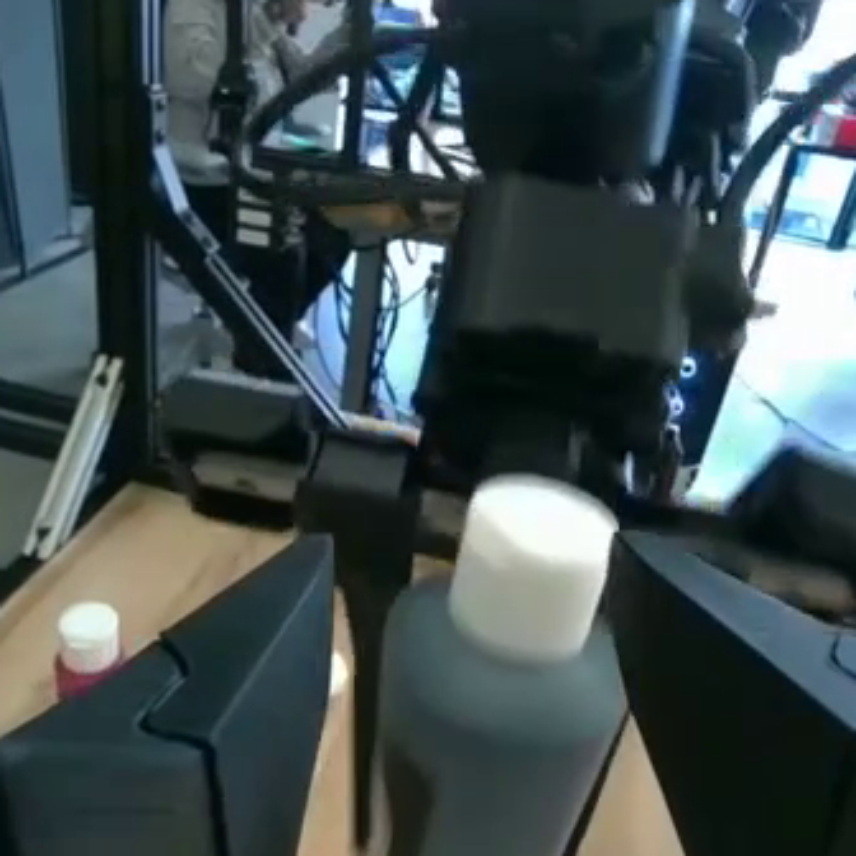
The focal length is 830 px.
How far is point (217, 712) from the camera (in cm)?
6.2
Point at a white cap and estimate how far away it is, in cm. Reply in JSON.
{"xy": [536, 538], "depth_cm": 9.6}
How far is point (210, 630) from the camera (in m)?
0.076
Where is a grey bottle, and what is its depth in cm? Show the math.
Pixel: (531, 656)
Opposite edges: (383, 680), (626, 705)
Apparent size = sqrt((626 - 383)**2 + (705 - 680)**2) = 244 px
Actual size ~ 3.0 cm
Depth = focal length * actual size / apparent size = 830 * 3.0 / 244 = 10.2 cm
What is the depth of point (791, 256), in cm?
453.2
